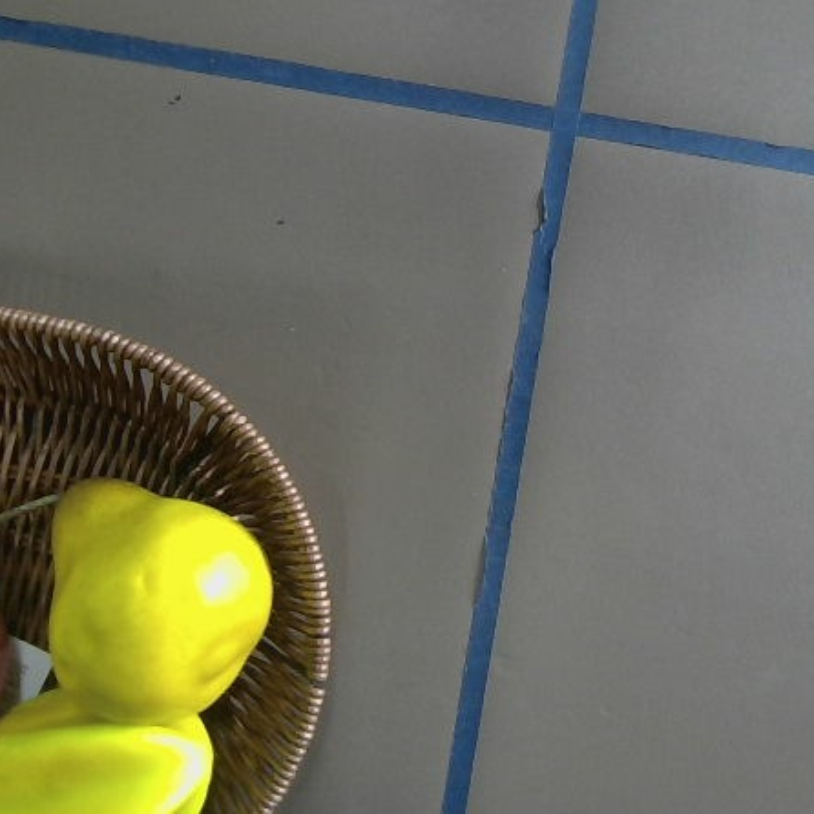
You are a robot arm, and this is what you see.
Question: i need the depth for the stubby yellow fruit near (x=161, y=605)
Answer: 27.7 cm

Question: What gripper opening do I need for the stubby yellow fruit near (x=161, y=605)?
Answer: 7.1 cm

